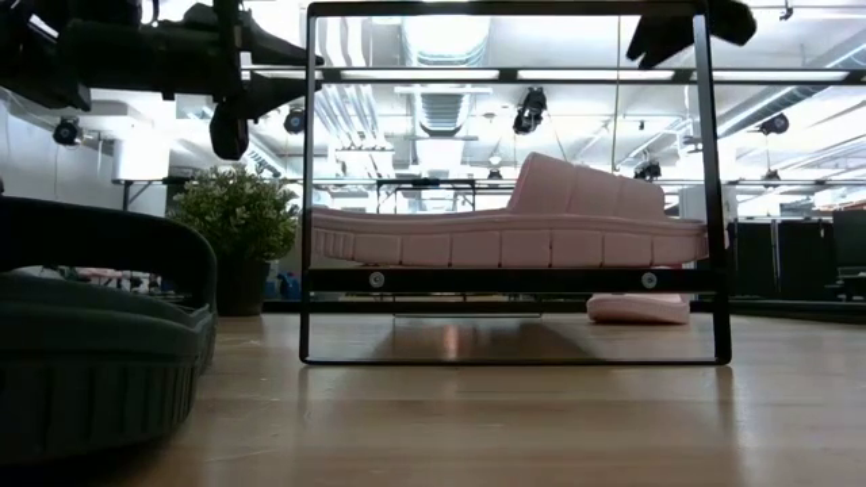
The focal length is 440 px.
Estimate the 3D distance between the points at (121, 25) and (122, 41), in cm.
1.7
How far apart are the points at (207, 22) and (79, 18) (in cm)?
9.7
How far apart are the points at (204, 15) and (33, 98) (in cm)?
16.6
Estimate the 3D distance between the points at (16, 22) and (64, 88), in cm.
6.1
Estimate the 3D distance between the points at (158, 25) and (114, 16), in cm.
3.7
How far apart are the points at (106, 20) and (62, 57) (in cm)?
4.7
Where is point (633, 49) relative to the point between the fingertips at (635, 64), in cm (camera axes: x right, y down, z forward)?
-0.8, -0.9, -1.6
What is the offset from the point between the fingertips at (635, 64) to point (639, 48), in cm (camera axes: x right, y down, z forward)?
-0.5, -0.8, -2.1
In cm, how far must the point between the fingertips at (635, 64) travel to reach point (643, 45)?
2.6
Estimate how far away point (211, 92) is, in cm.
40.9
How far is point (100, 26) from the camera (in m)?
0.364
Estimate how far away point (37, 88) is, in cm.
37.7
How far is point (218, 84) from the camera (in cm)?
40.6
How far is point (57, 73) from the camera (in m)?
0.357
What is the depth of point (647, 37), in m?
0.427
